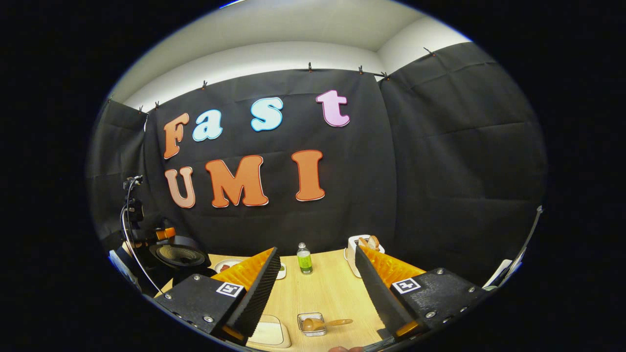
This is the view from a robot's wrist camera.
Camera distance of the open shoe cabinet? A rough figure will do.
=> not found
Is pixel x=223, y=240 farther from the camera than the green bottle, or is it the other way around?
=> pixel x=223, y=240
